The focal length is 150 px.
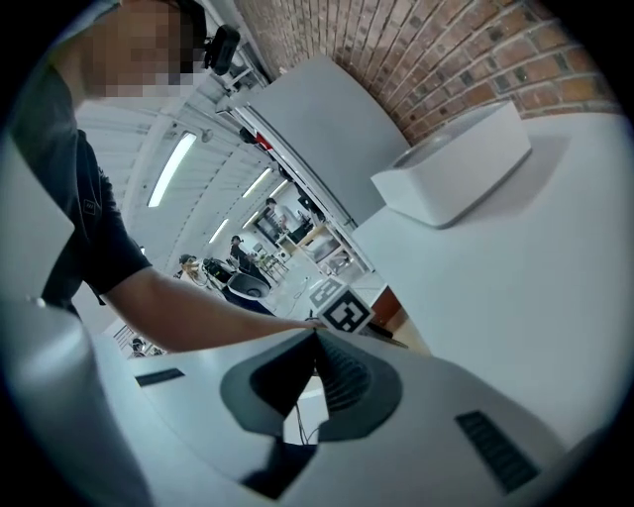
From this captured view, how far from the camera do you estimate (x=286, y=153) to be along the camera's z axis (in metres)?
0.610

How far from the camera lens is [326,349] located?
8.9 cm

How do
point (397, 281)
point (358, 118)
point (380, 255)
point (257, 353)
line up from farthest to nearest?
point (358, 118)
point (380, 255)
point (397, 281)
point (257, 353)

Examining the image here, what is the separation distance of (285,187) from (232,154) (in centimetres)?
150.7

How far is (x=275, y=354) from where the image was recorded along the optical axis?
69 mm

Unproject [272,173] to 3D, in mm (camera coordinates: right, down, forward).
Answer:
(-1141, -1985, 3288)

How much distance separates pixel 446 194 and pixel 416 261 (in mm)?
85

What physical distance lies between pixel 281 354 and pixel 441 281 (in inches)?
5.89

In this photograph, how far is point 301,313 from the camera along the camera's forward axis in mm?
1895

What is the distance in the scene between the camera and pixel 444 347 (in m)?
0.082

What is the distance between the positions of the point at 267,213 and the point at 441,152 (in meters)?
3.642

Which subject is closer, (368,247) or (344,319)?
(344,319)

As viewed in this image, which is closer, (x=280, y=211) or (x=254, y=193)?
(x=280, y=211)

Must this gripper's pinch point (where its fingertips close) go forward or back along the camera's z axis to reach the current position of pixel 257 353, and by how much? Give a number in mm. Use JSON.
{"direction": "back", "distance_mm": 38}

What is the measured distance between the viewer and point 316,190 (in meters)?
0.678

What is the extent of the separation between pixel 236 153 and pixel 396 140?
3485mm

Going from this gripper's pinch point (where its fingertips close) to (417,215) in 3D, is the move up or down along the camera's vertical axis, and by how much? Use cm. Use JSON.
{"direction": "up", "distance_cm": 10.9}

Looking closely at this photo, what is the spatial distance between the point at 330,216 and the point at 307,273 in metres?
1.701

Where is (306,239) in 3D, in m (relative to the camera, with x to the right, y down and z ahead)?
(-0.124, -0.150, 1.405)

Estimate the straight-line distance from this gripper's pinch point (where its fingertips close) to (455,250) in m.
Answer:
0.165

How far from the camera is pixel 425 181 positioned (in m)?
0.130

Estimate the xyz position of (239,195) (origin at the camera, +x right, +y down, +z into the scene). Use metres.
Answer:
(-1.971, -1.458, 3.254)

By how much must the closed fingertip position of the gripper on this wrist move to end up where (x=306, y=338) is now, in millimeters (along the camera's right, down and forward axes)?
(-2, 3, -15)

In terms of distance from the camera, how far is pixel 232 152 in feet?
8.386

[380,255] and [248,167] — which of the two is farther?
[248,167]

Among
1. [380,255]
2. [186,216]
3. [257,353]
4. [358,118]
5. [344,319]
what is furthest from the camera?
[186,216]

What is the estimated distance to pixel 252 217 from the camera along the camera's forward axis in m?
3.472
